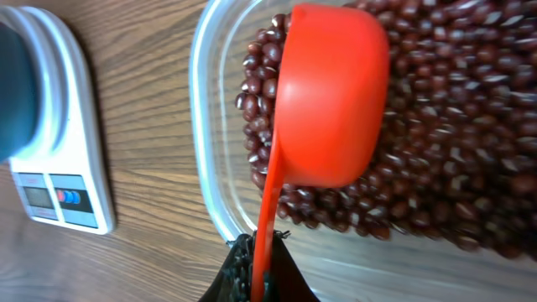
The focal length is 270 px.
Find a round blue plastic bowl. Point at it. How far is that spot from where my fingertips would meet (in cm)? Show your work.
Where the fingertips would meet: pixel (265, 249), depth ~ 9.5 cm
Round blue plastic bowl: pixel (18, 76), depth ~ 20.6 cm
Forward = object depth - fingertip depth = 20.6 - 9.5 = 11.1 cm
Right of the fingertips ~ -19.0 cm
Down from the fingertips ~ -9.1 cm
Straight-line distance = sqrt(forward**2 + right**2 + down**2) = sqrt(11.1**2 + (-19.0)**2 + (-9.1)**2) = 23.8 cm
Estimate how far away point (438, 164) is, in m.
0.100
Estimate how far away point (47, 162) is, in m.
0.270
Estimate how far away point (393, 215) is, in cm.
10.4
